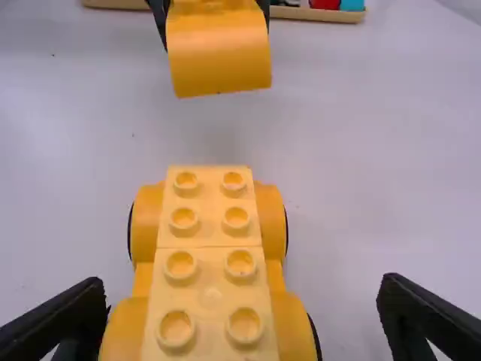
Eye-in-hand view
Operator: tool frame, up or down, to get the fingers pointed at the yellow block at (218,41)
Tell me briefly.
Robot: Go up.
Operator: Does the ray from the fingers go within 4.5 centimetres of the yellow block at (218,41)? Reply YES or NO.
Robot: NO
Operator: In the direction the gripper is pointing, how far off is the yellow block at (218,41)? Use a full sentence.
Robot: To be level with the yellow block at (218,41), the gripper must still advance 3.2 centimetres.
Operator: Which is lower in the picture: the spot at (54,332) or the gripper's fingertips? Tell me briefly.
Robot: In the picture, the spot at (54,332) appears lower than the gripper's fingertips.
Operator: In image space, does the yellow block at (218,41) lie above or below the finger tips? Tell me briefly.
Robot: In the image, the yellow block at (218,41) is above the finger tips.
